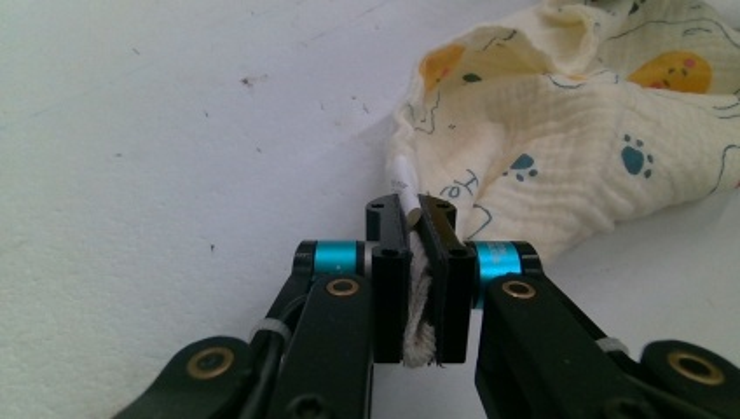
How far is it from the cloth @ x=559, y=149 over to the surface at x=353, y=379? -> 13 cm
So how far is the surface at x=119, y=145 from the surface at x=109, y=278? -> 6 cm
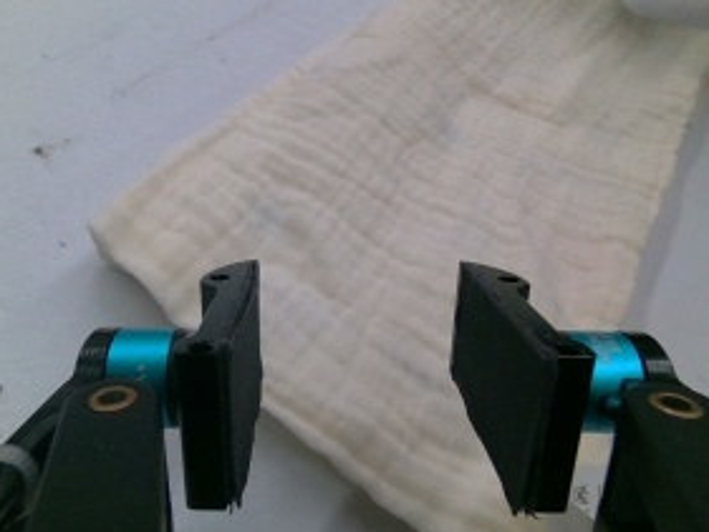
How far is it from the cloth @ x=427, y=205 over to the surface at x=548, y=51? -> 12 cm
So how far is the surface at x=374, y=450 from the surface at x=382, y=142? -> 10 cm
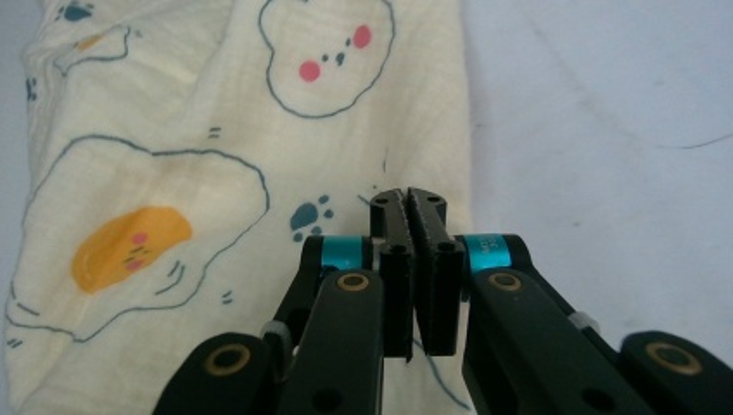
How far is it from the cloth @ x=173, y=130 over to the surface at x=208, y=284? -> 7 cm
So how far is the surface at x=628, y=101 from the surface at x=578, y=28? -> 4 cm
